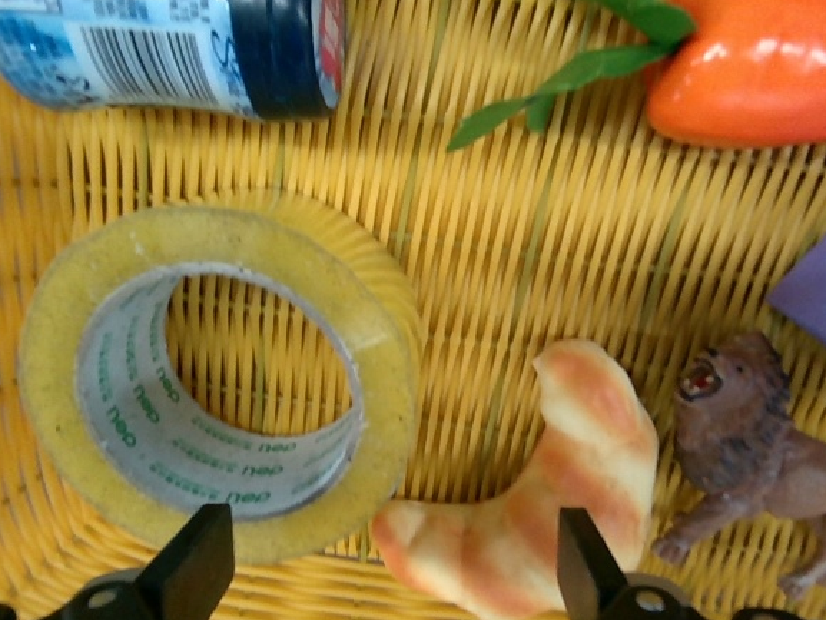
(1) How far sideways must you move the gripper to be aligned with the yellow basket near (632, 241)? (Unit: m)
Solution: 0.076 metres to the right
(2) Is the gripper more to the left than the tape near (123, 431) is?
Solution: no
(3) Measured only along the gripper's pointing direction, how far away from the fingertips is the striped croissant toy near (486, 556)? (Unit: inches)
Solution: 1.1 inches
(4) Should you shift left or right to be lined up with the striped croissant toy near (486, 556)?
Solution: right
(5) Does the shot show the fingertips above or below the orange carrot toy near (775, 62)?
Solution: below
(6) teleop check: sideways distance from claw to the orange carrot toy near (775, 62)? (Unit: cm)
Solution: 9.4 centimetres to the right
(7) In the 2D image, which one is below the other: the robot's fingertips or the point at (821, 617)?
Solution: the point at (821, 617)
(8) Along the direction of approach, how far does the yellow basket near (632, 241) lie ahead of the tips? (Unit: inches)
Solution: 1.2 inches
